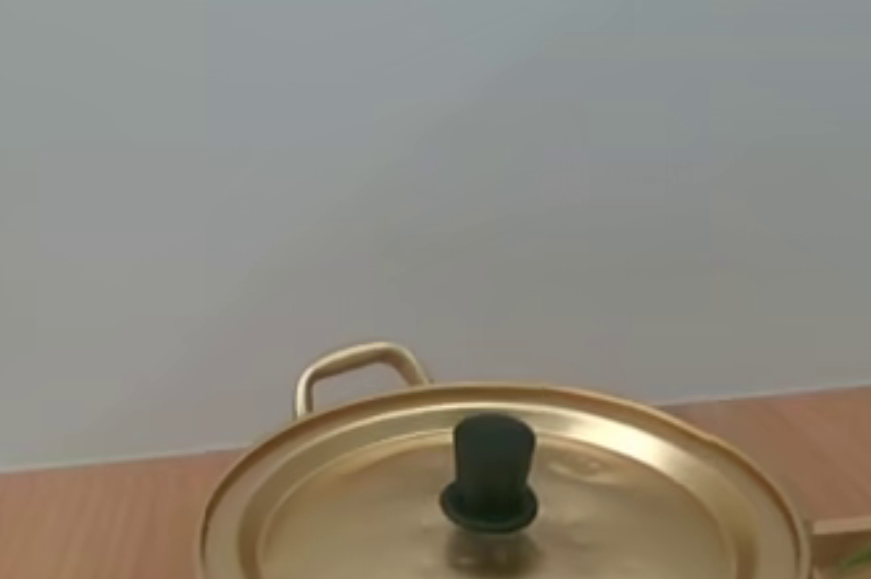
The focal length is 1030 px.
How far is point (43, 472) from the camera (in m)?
0.492
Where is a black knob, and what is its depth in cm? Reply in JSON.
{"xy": [488, 501], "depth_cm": 28.2}
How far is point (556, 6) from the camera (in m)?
0.417
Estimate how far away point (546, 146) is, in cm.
44.6
